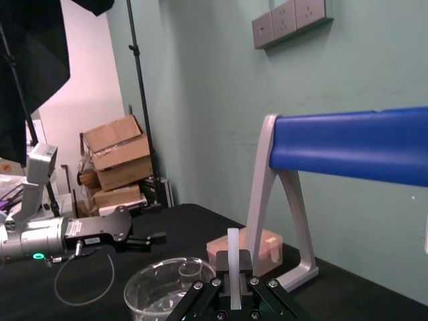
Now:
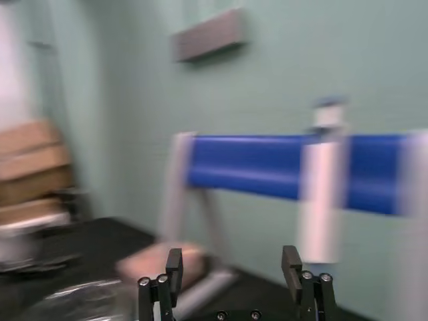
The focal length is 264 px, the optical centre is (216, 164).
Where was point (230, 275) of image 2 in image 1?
[314, 268]
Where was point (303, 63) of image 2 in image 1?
[406, 33]
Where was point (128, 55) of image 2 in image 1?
[205, 48]
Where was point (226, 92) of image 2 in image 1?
[307, 76]
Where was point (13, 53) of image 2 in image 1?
[108, 59]
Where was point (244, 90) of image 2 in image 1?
[328, 72]
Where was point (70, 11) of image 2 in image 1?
[154, 13]
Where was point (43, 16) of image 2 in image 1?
[132, 22]
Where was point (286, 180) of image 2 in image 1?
[396, 160]
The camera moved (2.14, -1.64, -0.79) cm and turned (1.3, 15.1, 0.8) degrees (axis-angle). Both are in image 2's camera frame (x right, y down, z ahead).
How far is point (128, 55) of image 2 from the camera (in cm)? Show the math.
In image 1: (205, 48)
Lens distortion: small
Without the rotation = (205, 48) rotated by (-1.3, -15.1, -0.8) degrees = (132, 50)
Parallax in y = 50 - 55 = -5 px, too small to triangulate
Estimated depth ≈ 109.8 cm
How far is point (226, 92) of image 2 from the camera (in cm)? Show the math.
In image 1: (307, 76)
Lens distortion: small
Without the rotation = (307, 76) rotated by (-1.3, -15.1, -0.8) degrees = (233, 86)
Parallax in x = 233 - 226 = 7 px, too small to triangulate
Estimated depth ≈ 79.4 cm
